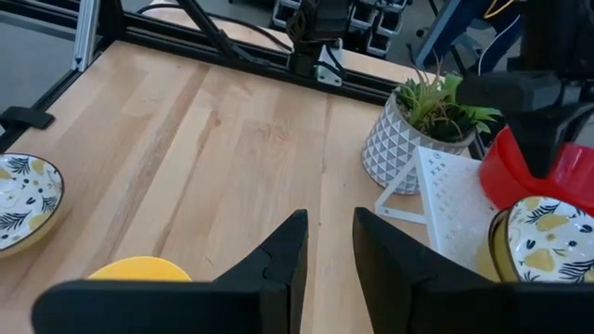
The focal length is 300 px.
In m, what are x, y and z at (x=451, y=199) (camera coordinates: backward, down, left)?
(-0.315, 0.032, -0.161)

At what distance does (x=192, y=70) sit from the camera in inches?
21.96

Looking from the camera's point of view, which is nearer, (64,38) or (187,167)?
(187,167)

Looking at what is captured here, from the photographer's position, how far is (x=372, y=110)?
0.61 meters

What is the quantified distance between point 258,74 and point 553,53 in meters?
0.47

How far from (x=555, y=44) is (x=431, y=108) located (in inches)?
6.81

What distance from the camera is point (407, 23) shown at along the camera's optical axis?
2.97 meters

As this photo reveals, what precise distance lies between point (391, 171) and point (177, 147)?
320 millimetres

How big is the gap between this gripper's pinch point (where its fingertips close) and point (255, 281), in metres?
0.06

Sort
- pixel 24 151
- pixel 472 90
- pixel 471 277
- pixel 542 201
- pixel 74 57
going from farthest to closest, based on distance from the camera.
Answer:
pixel 74 57
pixel 24 151
pixel 542 201
pixel 472 90
pixel 471 277

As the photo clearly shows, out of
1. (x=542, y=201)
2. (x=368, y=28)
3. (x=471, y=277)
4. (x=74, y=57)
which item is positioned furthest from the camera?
(x=368, y=28)

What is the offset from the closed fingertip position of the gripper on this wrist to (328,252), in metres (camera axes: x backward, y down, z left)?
(-0.286, 0.092, -0.028)

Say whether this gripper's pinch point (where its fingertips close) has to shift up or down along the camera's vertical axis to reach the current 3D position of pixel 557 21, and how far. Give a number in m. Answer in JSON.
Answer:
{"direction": "up", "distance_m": 0.123}

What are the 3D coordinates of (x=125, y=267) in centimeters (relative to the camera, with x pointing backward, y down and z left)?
(-29.5, 9.8, 17.1)

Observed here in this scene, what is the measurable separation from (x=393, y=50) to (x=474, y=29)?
74.1cm

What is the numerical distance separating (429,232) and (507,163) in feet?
0.35

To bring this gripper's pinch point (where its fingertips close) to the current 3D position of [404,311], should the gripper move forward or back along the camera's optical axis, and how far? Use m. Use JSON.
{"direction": "back", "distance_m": 0.044}

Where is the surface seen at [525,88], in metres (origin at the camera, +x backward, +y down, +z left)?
(-0.185, -0.050, -0.142)

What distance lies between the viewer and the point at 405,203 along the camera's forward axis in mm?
474

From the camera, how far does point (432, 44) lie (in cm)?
240.3

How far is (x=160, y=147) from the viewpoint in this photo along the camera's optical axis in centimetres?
43.8

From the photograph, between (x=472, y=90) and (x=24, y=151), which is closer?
(x=472, y=90)

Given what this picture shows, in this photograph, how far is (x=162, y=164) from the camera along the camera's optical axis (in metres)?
0.42

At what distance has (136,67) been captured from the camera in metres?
0.53

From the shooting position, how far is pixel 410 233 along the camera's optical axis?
0.44 meters

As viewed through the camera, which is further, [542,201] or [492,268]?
[542,201]

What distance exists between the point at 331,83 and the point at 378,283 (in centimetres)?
55.9
